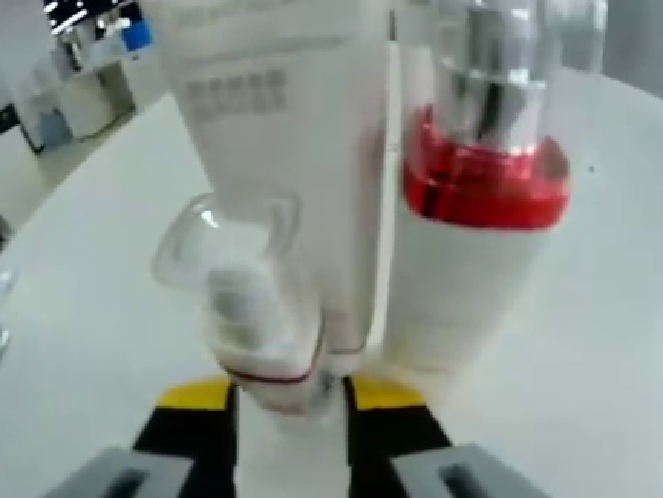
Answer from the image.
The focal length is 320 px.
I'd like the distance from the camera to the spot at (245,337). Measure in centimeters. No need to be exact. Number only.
6
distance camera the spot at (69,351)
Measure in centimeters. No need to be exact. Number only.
17
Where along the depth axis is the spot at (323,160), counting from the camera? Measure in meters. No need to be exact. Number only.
0.07
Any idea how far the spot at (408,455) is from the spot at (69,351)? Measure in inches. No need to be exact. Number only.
9
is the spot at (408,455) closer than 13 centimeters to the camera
Yes.
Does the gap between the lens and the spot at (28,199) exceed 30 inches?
Yes.
